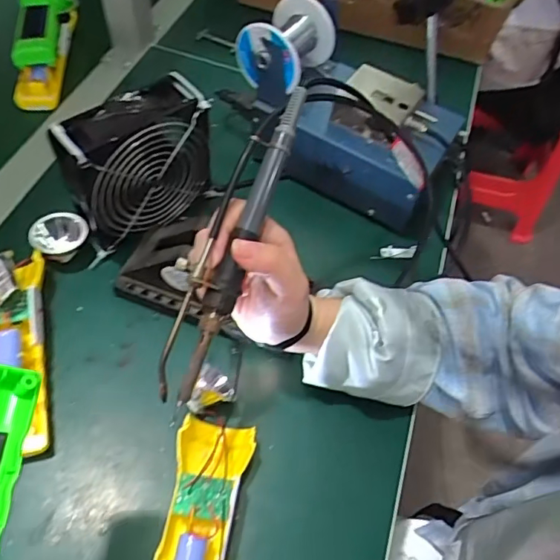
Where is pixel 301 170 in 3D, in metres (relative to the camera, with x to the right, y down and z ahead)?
(0.022, -0.110, 0.516)

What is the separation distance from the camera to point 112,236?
1.473ft

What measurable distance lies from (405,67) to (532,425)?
543 millimetres

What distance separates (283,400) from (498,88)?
1.107 meters

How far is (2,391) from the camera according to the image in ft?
0.728

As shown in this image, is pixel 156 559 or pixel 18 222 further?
pixel 18 222

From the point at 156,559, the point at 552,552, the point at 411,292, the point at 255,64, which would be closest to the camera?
the point at 552,552

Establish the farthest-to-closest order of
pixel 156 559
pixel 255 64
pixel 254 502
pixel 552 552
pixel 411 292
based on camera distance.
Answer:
pixel 255 64, pixel 411 292, pixel 254 502, pixel 156 559, pixel 552 552

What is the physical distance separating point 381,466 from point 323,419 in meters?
0.055

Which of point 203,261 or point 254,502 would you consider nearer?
point 203,261

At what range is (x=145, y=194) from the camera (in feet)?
1.431

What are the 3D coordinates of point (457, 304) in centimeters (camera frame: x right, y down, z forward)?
(13.6, 1.9, 39.3)

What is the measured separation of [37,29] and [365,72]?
0.449 meters

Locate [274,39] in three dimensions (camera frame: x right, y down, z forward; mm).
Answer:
(-5, -207, 442)

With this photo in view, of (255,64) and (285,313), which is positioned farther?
(255,64)

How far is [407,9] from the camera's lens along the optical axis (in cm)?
44.0

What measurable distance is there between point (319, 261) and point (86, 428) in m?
0.247

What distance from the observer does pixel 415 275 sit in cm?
49.6

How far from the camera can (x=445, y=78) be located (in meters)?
0.668

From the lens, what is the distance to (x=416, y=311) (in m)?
0.390

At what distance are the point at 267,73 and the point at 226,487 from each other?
0.348 metres

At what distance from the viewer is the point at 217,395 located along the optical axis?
377 mm

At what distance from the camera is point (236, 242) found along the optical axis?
29.5cm
